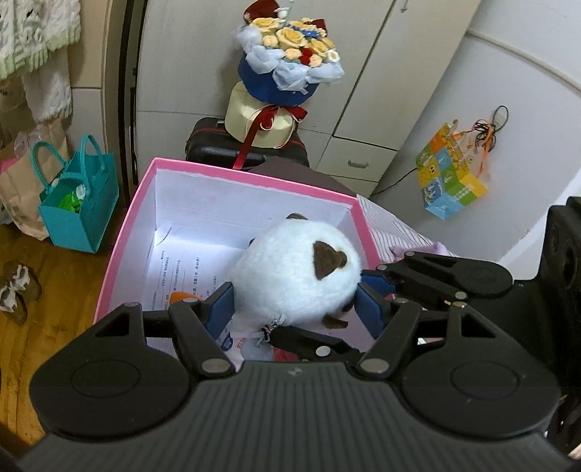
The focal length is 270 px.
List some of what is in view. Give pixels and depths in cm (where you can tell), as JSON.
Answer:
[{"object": "orange ball", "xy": [180, 298]}, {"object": "printed paper sheet", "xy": [174, 269], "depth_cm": 26.4}, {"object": "teal bag", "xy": [80, 207]}, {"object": "open pink box", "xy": [254, 178], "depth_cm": 24.1}, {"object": "flower bouquet", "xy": [291, 62], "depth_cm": 48.3}, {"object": "round white plush toy", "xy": [296, 272], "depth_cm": 13.1}]

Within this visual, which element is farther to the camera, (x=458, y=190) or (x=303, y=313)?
(x=458, y=190)

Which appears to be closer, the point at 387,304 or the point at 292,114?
the point at 387,304

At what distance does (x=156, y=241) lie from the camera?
0.270 m

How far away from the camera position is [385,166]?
1.165 m

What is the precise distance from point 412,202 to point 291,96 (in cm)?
70.0

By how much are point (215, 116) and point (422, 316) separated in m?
0.865

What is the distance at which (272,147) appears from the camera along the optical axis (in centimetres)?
72.2

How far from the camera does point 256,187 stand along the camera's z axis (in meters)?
0.247

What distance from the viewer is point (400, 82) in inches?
33.07

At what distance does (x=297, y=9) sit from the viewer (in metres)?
0.591

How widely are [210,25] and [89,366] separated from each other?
2.645 ft

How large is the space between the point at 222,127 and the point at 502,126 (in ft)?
2.848

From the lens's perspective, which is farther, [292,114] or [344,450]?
[292,114]

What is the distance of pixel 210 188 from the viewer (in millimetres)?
242

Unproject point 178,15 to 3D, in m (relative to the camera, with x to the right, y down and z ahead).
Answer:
(-0.312, -0.569, 0.523)

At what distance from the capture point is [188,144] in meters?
0.701

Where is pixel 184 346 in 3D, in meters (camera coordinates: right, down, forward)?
(-0.031, 0.035, 0.067)
